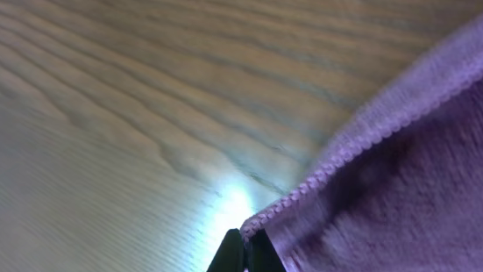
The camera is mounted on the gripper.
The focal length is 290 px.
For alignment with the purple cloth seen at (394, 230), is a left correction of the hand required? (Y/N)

N.

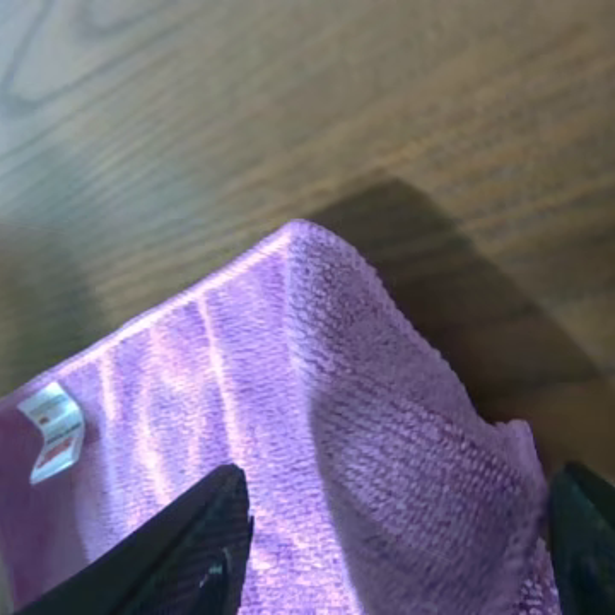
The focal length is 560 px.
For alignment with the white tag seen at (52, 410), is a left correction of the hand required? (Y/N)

Y.

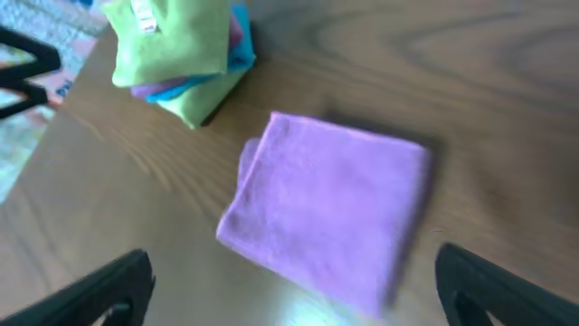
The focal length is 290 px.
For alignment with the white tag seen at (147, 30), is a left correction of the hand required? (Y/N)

Y.

